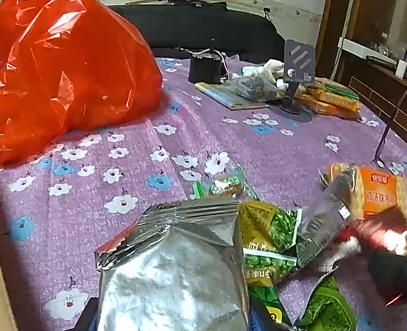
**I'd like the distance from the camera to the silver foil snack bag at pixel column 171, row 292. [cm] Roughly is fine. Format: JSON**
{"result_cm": 10}

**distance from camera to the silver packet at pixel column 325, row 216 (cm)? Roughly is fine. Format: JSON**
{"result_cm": 18}

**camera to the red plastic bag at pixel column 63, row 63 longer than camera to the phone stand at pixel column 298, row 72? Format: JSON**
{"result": false}

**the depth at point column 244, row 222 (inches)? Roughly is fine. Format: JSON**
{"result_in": 8}

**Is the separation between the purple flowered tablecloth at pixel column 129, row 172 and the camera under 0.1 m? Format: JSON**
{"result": false}

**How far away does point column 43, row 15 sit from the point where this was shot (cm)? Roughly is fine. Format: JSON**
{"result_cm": 25}

